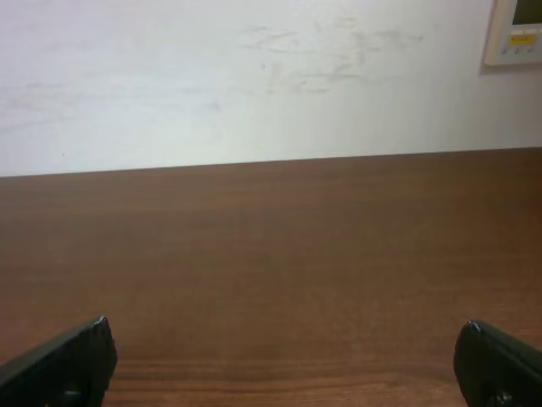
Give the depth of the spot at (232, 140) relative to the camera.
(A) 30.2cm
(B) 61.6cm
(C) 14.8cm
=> B
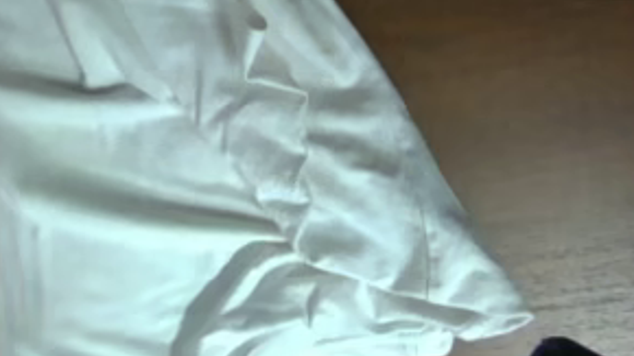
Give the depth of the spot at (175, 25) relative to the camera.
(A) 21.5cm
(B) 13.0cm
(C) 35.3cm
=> C
